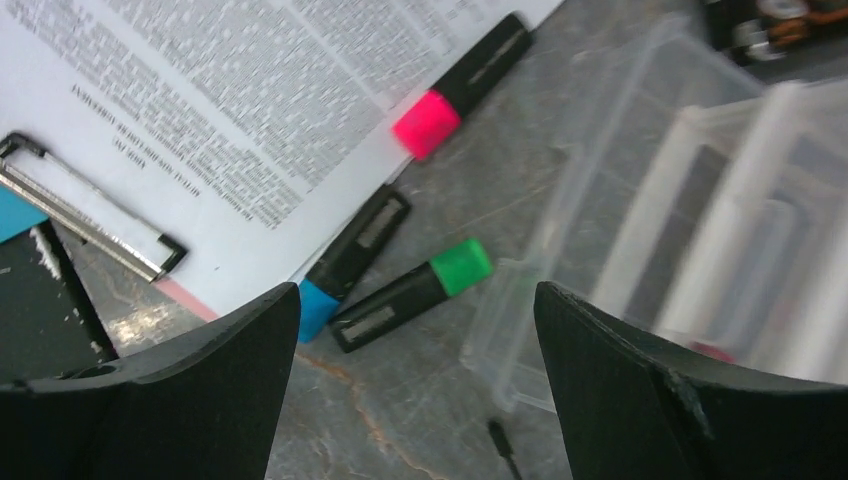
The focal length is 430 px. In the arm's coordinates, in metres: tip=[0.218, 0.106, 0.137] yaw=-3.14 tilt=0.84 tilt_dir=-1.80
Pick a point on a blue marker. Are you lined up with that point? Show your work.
Blue marker: at (334, 275)
Where the gripper would land if lowered straight down: (372, 256)
Error right in the image ≈ -0.022 m
Error up in the image ≈ -0.010 m
Image right, in the arm's axes = (cos(yaw), sin(yaw)) = (cos(-3.14), sin(-3.14)) = (-1.000, -0.002)
Image up, in the arm's axes = (-sin(yaw), cos(yaw)) = (0.002, -1.000)
Move = error right * image right + error up * image up = -0.022 * (-1.000, -0.002) + (-0.010) * (0.002, -1.000) = (0.022, 0.010) m
Goal = tip + move = (0.218, 0.106) + (0.022, 0.010) = (0.240, 0.116) m
Length of the move = sqrt(0.022^2 + 0.010^2) = 0.024 m
Lined up (within 0.02 m)? 0.024 >= 0.02, so no
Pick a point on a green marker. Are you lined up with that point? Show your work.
Green marker: at (434, 282)
Where the gripper would land if lowered straight down: (372, 256)
Error right in the image ≈ 0.038 m
Error up in the image ≈ -0.017 m
Image right, in the arm's axes = (cos(yaw), sin(yaw)) = (cos(-3.14), sin(-3.14)) = (-1.000, -0.002)
Image up, in the arm's axes = (-sin(yaw), cos(yaw)) = (0.002, -1.000)
Move = error right * image right + error up * image up = 0.038 * (-1.000, -0.002) + (-0.017) * (0.002, -1.000) = (-0.038, 0.017) m
Goal = tip + move = (0.218, 0.106) + (-0.038, 0.017) = (0.180, 0.123) m
Length of the move = sqrt((-0.038)^2 + 0.017^2) = 0.042 m
Lined up (within 0.02 m)? 0.042 >= 0.02, so no
